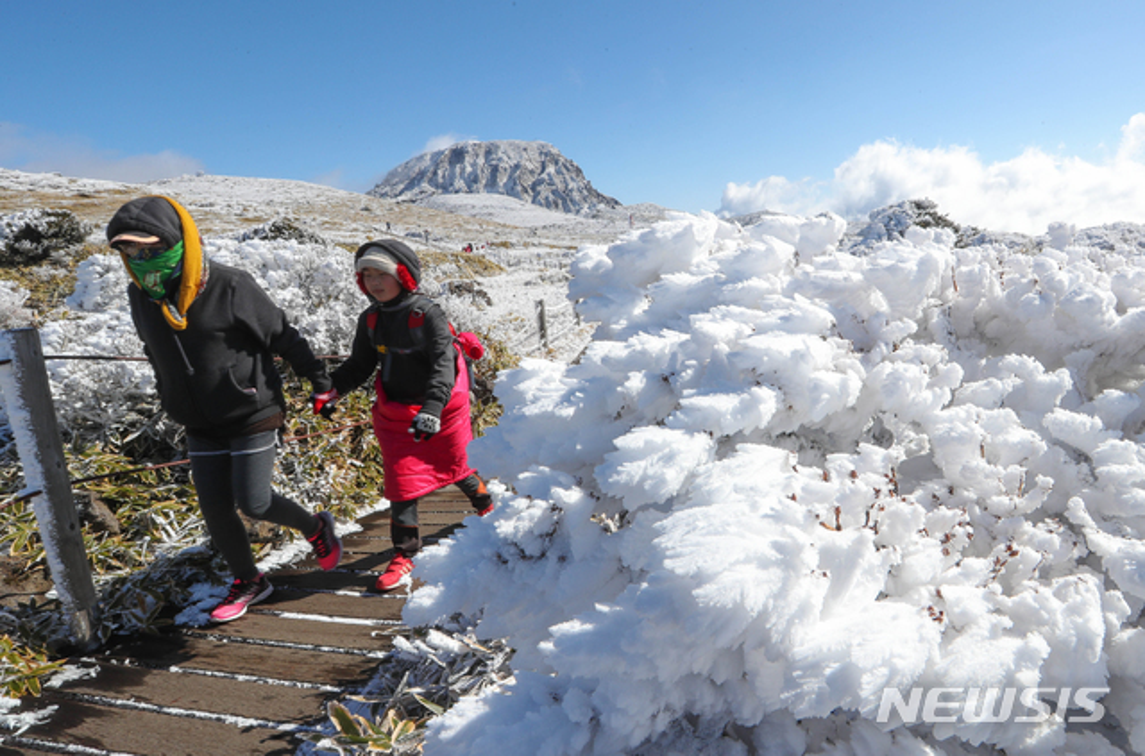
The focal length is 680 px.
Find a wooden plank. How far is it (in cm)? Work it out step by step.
Location: (203, 692)
Edges: (59, 688), (324, 710)
Size in the image = sqrt((324 - 59)^2 + (710 - 688)^2) = 266 px
Real size: about 85.1 cm
Distance = focal length * real size / size in the image = 680 * 85.1 / 266 = 217.5 cm
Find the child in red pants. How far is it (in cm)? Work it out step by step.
Location: (408, 394)
Edges: (387, 240), (412, 569)
Size in the image = sqrt((412 - 387)^2 + (569 - 240)^2) = 330 px
Real size: about 137.3 cm
Distance = focal length * real size / size in the image = 680 * 137.3 / 330 = 282.9 cm
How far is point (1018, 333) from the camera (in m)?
1.663
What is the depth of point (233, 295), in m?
2.395
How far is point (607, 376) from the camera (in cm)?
151.8
